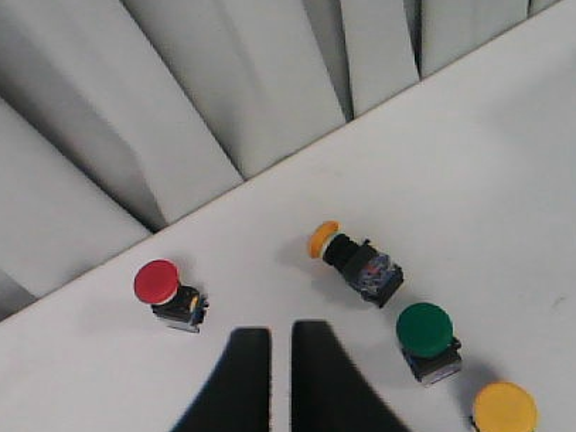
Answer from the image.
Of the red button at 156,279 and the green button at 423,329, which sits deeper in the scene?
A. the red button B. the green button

A

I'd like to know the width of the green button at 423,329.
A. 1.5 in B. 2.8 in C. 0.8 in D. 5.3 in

A

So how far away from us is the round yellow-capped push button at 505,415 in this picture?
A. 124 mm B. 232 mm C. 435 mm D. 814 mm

C

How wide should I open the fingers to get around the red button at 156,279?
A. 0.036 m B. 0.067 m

A

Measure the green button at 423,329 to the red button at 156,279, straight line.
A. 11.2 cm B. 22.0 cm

B

